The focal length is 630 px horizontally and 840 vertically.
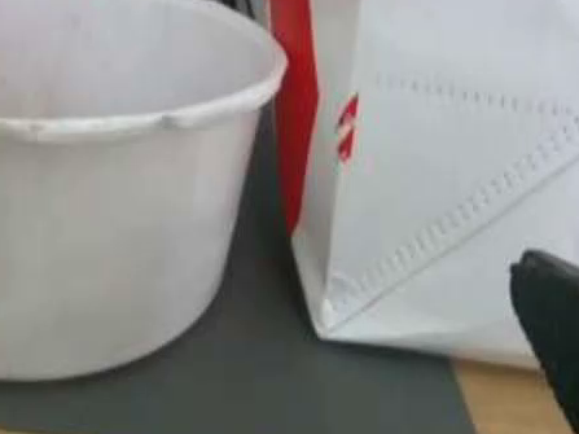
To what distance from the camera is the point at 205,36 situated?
354mm

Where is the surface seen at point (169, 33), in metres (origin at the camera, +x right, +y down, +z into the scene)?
(-0.072, -0.081, 0.372)

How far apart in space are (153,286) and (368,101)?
10.0 cm

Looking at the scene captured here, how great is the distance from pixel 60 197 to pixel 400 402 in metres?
0.147

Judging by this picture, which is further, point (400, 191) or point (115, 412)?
point (400, 191)

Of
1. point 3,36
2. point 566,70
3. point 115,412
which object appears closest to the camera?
point 115,412

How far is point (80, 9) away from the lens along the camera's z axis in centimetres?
38.6

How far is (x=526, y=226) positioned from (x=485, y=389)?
54 mm

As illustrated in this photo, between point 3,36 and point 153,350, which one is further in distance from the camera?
point 3,36

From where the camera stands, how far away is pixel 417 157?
0.852 ft

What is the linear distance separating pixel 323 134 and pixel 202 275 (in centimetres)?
6.8

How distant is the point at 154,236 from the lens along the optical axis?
0.226 meters

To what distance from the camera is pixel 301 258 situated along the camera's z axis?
294 millimetres

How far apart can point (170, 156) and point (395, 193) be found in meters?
0.096

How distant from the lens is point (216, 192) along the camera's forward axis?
24.4 centimetres

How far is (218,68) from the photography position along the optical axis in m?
0.342

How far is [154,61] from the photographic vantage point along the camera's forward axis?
376mm

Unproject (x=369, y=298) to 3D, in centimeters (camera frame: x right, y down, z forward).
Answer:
(3.3, 2.6, 27.2)

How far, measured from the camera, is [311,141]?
28.3cm

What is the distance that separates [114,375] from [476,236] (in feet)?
0.492

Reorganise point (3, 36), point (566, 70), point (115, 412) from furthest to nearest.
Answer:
point (3, 36) → point (566, 70) → point (115, 412)

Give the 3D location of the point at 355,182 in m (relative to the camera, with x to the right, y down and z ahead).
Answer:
(0.026, -0.010, 0.263)
